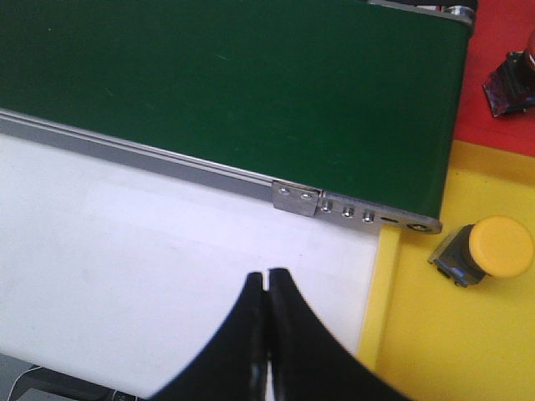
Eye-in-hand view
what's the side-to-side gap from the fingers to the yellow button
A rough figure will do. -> Right: 14 centimeters.
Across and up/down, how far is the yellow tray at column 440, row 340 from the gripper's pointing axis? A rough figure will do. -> Right: 13 centimeters and down: 14 centimeters.
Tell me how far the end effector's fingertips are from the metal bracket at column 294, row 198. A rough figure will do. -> ~18 centimeters.
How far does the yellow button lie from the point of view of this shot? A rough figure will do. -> ~25 centimeters.
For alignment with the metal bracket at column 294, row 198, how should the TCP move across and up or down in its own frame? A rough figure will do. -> Right: 2 centimeters and down: 4 centimeters.
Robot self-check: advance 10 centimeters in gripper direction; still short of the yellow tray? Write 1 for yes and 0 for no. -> 1
